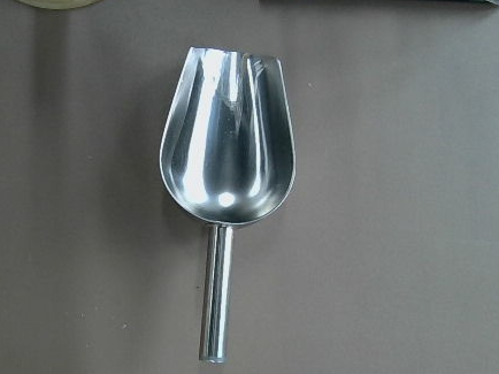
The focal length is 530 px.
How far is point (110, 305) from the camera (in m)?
0.406
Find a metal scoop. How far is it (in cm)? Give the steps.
Pixel: (228, 160)
Endpoints: (227, 51), (227, 327)
Size in the image = 327 − 51 = 276 px
Actual size ≈ 20.9 cm
Distance from the camera = focal length × actual size / size in the image = 530 × 20.9 / 276 = 40.1 cm
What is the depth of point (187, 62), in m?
0.390
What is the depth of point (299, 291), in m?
0.412
